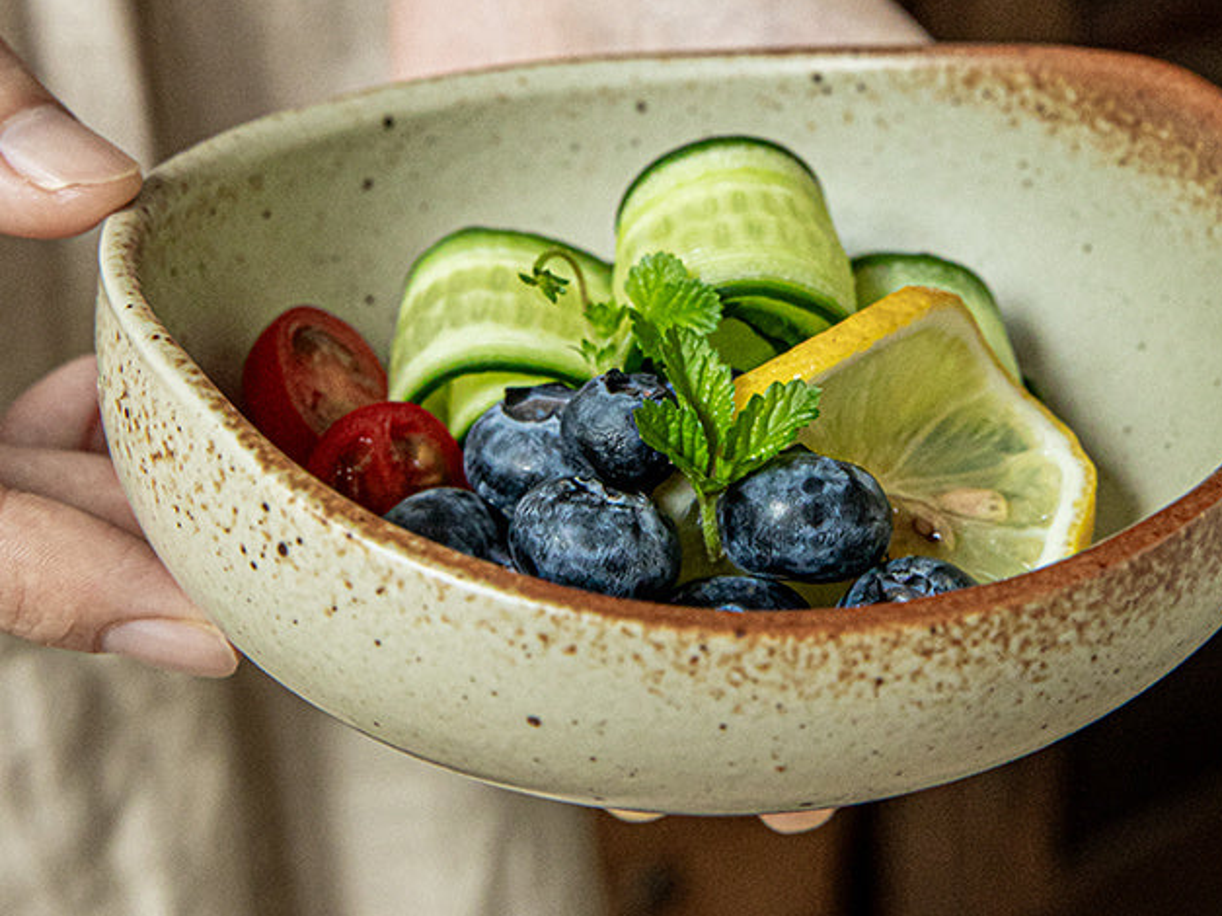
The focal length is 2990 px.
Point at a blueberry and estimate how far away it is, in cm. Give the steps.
Pixel: (595, 538)
Edge pixels: (513, 515), (679, 562)
Apparent size = √((679 − 513)² + (562 − 515)²) = 173 px
True size ≈ 1.9 cm
Distance = focal length × true size / apparent size = 2990 × 1.9 / 173 = 32.8 cm
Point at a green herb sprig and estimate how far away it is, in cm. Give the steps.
Pixel: (690, 373)
Edge pixels: (570, 256), (757, 466)
Apparent size = √((757 − 570)² + (466 − 256)²) = 281 px
True size ≈ 3.2 cm
Distance = focal length × true size / apparent size = 2990 × 3.2 / 281 = 34.0 cm
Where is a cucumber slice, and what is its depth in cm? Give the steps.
Pixel: (739, 223)
Edge pixels: (630, 184), (850, 266)
Apparent size = √((850 − 630)² + (266 − 184)²) = 235 px
True size ≈ 2.9 cm
Distance = focal length × true size / apparent size = 2990 × 2.9 / 235 = 36.9 cm
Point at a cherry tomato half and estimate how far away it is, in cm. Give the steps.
Pixel: (386, 455)
Edge pixels: (310, 458), (460, 451)
Apparent size = √((460 − 310)² + (458 − 451)²) = 150 px
True size ≈ 1.8 cm
Distance = focal length × true size / apparent size = 2990 × 1.8 / 150 = 35.9 cm
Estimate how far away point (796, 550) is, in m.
0.336
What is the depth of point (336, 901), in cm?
45.8
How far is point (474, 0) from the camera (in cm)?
42.8
